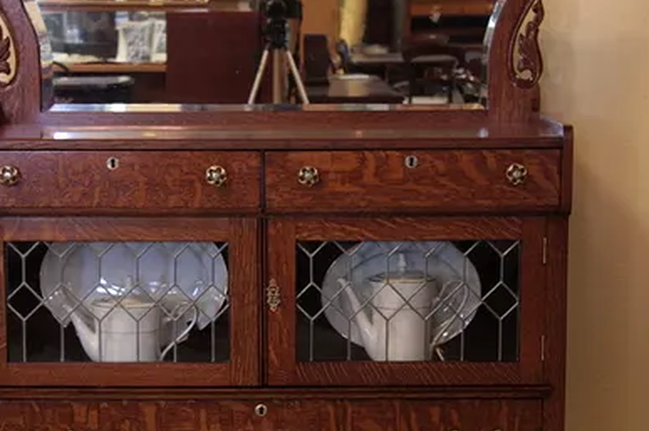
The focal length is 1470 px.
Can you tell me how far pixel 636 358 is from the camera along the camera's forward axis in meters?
3.23

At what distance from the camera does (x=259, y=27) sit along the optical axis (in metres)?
3.01

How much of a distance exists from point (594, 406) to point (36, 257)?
131 cm

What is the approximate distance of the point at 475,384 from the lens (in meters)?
2.71

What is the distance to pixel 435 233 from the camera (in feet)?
8.76

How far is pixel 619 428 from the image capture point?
3.25 meters

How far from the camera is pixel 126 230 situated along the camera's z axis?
2644mm

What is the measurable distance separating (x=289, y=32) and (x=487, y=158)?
1.93ft

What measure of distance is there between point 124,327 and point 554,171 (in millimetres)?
830

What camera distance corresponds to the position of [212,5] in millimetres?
3008

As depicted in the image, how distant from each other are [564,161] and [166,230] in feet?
2.36

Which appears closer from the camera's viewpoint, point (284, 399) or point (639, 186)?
point (284, 399)

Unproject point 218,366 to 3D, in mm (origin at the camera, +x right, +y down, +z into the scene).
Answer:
(-193, 277, 2682)

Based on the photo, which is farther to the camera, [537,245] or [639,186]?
[639,186]

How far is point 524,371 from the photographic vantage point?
2.71 metres

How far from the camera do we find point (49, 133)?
9.31ft

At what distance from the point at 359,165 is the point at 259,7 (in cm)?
53

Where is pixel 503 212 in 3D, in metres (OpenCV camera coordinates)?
(0.32, -0.01, 2.66)

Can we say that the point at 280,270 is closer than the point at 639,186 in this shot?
Yes

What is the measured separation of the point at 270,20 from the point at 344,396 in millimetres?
808

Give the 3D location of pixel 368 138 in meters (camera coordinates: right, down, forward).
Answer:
(0.08, -0.14, 2.65)
